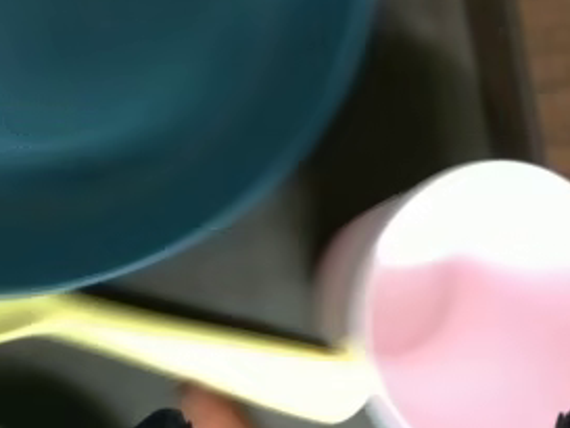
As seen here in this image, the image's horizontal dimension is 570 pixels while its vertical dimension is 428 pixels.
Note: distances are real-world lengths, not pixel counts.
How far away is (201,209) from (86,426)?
8.5 centimetres

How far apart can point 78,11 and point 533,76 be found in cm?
16.9

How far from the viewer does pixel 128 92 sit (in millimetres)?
227

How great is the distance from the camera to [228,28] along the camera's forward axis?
0.230m

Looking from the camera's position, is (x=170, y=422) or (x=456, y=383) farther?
(x=456, y=383)

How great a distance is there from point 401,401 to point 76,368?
0.109m

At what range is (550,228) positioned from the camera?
0.577 feet

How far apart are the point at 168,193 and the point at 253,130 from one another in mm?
32

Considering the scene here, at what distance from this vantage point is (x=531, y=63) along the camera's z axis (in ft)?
0.856

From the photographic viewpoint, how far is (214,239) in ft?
0.761

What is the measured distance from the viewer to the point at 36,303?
21.1 cm

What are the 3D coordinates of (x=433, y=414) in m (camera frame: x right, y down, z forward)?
(0.038, 0.052, 0.172)

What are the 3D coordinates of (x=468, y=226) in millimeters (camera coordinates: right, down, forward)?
(53, 4, 190)

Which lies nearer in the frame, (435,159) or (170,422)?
(170,422)

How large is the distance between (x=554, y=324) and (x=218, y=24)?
14.4 centimetres

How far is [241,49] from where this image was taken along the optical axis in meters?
0.227

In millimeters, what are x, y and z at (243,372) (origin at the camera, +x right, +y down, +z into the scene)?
(-13, 51, 224)

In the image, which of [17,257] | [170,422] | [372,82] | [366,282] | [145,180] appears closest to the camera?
[170,422]

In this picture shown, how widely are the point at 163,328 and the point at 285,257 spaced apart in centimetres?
4.7

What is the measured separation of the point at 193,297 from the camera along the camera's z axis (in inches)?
9.06

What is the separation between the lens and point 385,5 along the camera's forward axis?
0.807 ft

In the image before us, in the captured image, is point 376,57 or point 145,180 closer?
point 145,180

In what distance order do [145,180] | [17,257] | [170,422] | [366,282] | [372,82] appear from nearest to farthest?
1. [170,422]
2. [366,282]
3. [17,257]
4. [145,180]
5. [372,82]
